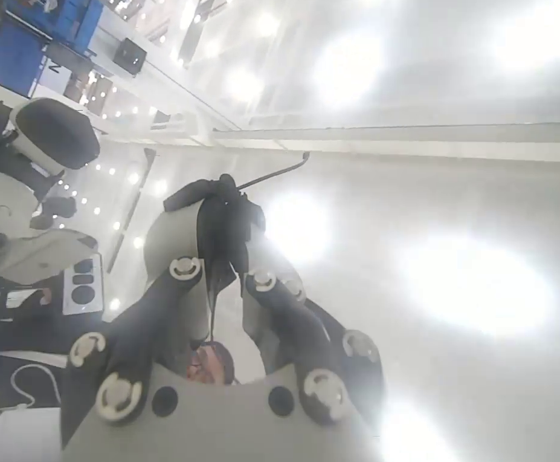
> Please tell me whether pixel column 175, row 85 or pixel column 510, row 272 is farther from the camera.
pixel column 175, row 85
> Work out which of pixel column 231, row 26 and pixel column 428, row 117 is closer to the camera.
pixel column 428, row 117
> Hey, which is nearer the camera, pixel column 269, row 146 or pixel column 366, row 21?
pixel column 366, row 21
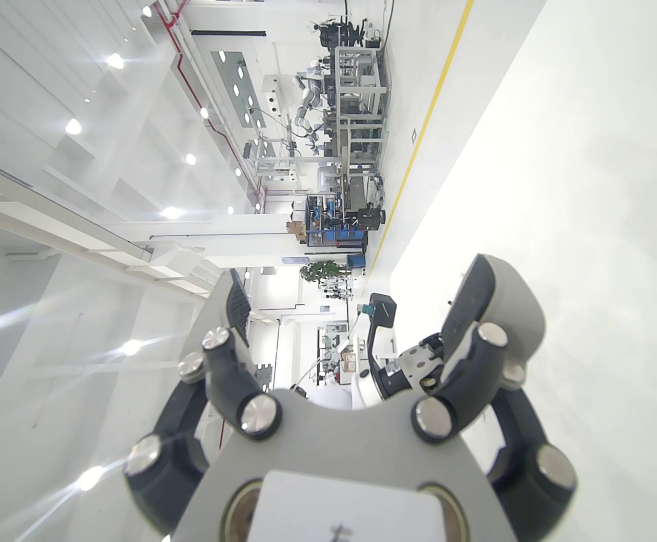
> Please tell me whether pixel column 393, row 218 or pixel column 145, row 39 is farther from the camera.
pixel column 145, row 39
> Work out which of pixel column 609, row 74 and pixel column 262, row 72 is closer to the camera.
pixel column 609, row 74
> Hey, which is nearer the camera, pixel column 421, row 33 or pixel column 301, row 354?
pixel column 421, row 33
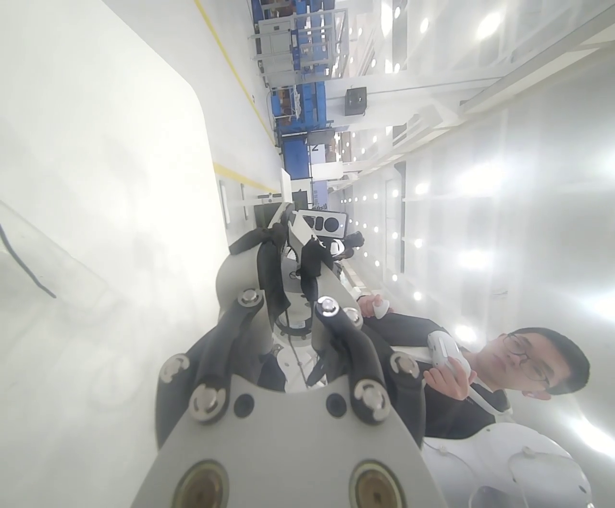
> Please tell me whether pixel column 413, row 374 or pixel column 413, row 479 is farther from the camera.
pixel column 413, row 374
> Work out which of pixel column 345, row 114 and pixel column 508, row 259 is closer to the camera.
pixel column 508, row 259
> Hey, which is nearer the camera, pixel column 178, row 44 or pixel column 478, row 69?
pixel column 178, row 44
